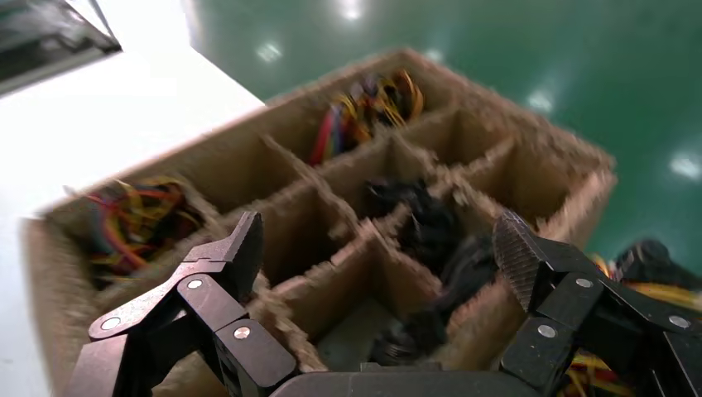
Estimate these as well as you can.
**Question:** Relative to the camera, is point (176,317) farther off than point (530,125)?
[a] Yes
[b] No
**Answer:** b

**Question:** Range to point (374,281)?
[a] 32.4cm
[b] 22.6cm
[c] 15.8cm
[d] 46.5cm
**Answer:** a

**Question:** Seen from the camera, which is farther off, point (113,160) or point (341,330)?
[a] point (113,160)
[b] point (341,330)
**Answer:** a

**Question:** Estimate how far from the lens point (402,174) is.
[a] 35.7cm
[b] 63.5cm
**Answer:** a

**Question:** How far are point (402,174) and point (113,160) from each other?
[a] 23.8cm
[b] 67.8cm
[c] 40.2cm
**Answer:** c

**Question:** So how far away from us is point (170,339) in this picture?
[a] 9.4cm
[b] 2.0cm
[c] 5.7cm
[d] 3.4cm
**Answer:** a

